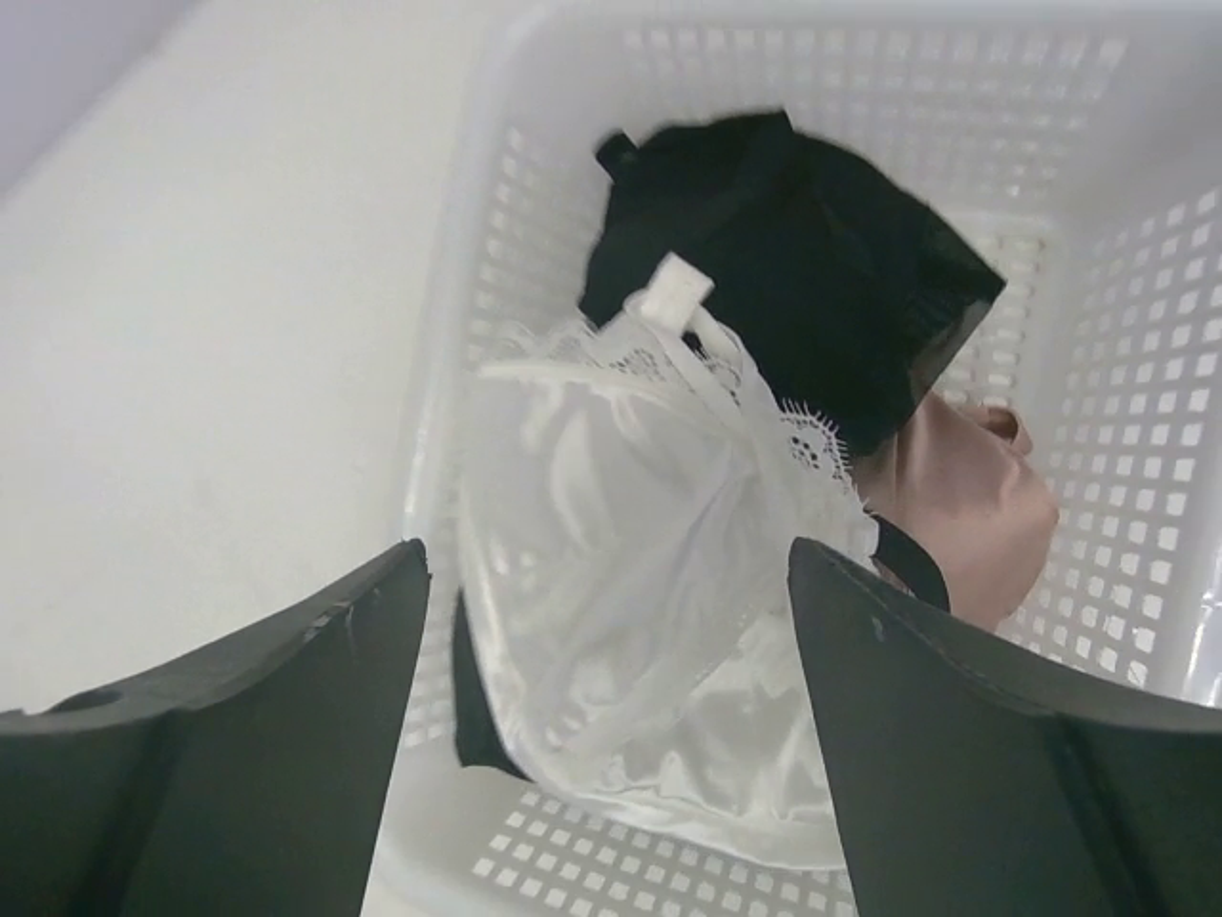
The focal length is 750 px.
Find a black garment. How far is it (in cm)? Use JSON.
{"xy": [850, 291], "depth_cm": 25.8}
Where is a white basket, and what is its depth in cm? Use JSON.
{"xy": [1062, 134], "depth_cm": 25.3}
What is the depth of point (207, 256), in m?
0.445
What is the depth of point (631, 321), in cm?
23.5
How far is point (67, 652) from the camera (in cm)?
47.6
